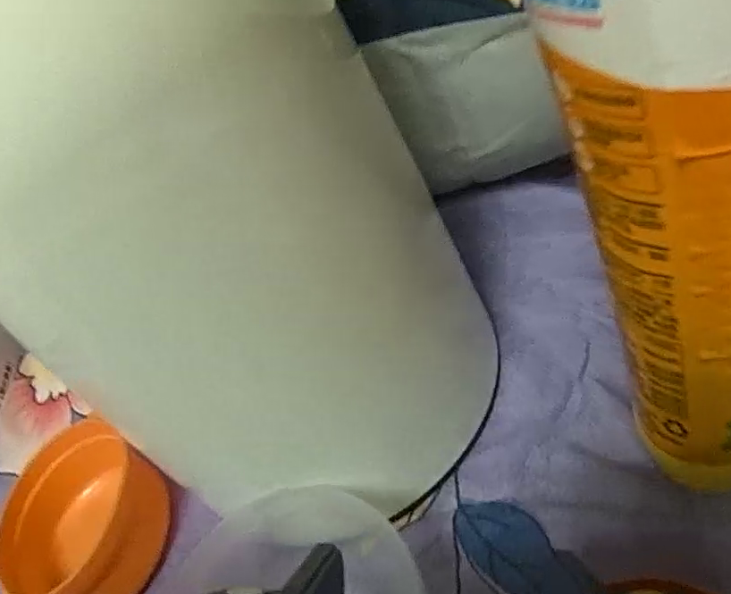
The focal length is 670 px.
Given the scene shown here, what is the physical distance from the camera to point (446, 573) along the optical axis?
8.05 inches

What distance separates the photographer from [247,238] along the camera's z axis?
6.44 inches

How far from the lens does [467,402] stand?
234 millimetres

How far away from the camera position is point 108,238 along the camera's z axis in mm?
150

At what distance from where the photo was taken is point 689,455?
0.167 metres

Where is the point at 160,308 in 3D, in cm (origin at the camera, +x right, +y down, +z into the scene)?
(-5.3, 0.2, 16.6)

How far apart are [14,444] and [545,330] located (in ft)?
1.037

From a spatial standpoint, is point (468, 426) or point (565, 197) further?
point (565, 197)

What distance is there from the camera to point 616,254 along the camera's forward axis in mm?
134

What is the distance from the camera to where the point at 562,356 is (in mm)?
244

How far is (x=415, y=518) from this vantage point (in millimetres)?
225

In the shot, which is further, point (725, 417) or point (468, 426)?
point (468, 426)

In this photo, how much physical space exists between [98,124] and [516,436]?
6.80 inches

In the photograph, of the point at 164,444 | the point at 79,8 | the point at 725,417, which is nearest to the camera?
the point at 79,8

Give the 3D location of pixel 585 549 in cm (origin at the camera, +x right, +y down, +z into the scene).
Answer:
(6.8, 7.8, 18.8)

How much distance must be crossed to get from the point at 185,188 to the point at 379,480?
121mm

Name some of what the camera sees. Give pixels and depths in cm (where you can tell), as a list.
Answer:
- clear bowl [382,582]
- white jug [149,171]: 14.4 cm
- orange bottle [703,216]: 11.1 cm

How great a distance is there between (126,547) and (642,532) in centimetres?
19.9
